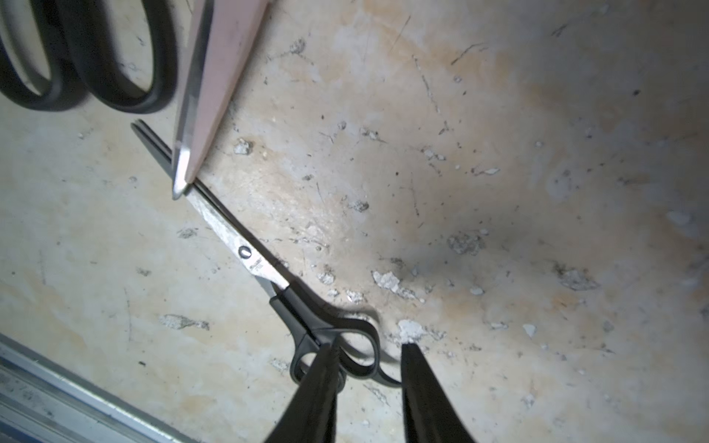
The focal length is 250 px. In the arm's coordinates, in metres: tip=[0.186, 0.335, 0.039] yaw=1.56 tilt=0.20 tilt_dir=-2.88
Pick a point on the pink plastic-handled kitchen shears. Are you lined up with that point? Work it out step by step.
Pink plastic-handled kitchen shears: at (226, 57)
Where the gripper would land: (368, 308)
Gap right in the image ≈ -0.053 m
Gap up in the image ≈ 0.101 m
Image right, in the arm's axes = (cos(yaw), sin(yaw)) = (cos(1.56), sin(1.56)) = (0.011, 1.000)
Image up, in the arm's axes = (-sin(yaw), cos(yaw)) = (-1.000, 0.011)
Move = gap right × image right + gap up × image up = -0.053 × (0.011, 1.000) + 0.101 × (-1.000, 0.011) = (-0.102, -0.052) m
New position = tip + move = (0.186, 0.335) + (-0.102, -0.052) = (0.084, 0.283) m
Distance to move = √((-0.102)² + (-0.052)²) = 0.114 m
Lined up (within 0.02 m)? 0.114 ≥ 0.02, so no
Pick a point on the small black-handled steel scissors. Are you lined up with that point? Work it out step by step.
Small black-handled steel scissors: at (246, 246)
Where the gripper would land: (368, 308)
Gap right in the image ≈ -0.056 m
Gap up in the image ≈ 0.030 m
Image right, in the arm's axes = (cos(yaw), sin(yaw)) = (cos(1.56), sin(1.56)) = (0.011, 1.000)
Image up, in the arm's axes = (-sin(yaw), cos(yaw)) = (-1.000, 0.011)
Move = gap right × image right + gap up × image up = -0.056 × (0.011, 1.000) + 0.030 × (-1.000, 0.011) = (-0.031, -0.056) m
New position = tip + move = (0.186, 0.335) + (-0.031, -0.056) = (0.155, 0.279) m
Distance to move = √((-0.031)² + (-0.056)²) = 0.064 m
Lined up (within 0.02 m)? 0.064 ≥ 0.02, so no
